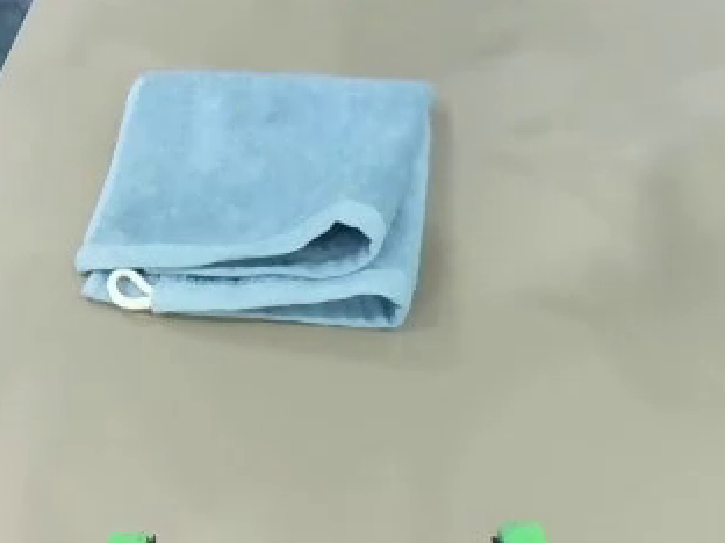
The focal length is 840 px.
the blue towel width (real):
19.7 centimetres
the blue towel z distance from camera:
50.1 centimetres
